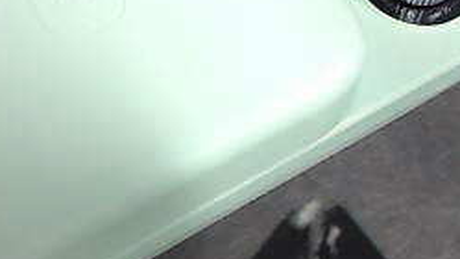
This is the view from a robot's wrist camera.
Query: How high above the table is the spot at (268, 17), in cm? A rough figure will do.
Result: Approximately 9 centimeters.
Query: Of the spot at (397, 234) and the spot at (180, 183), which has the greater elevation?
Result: The spot at (180, 183).
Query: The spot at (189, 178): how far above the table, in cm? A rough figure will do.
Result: Approximately 8 centimeters.
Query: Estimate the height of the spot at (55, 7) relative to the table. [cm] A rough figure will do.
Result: Approximately 9 centimeters.
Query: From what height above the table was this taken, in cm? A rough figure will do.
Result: Approximately 32 centimeters.
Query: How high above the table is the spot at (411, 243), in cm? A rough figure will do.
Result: Approximately 0 centimeters.
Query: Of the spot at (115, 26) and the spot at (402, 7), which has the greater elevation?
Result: The spot at (115, 26).
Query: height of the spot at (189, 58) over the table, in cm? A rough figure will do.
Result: Approximately 9 centimeters.
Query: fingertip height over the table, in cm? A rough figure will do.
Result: Approximately 21 centimeters.
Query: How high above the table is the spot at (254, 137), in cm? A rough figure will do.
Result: Approximately 9 centimeters.
